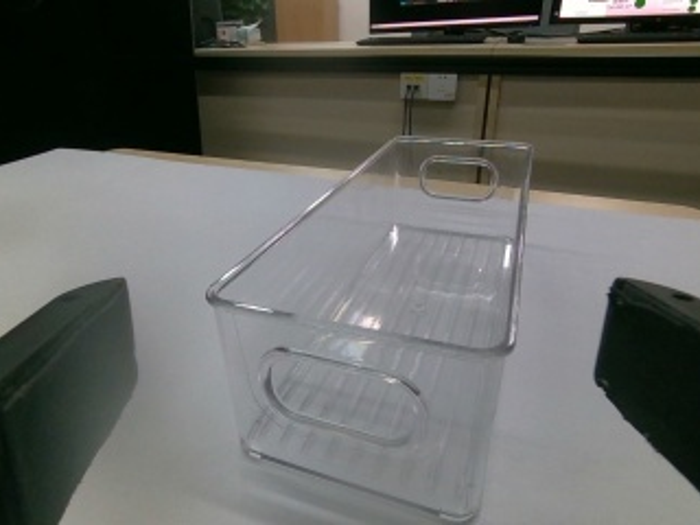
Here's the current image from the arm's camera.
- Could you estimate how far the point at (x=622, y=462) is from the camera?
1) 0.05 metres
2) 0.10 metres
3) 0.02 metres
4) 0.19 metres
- 4
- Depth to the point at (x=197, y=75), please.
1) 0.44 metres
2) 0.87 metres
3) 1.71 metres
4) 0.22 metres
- 3
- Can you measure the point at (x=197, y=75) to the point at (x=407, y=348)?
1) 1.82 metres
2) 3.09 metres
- 1
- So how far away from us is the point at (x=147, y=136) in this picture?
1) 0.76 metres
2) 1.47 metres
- 2
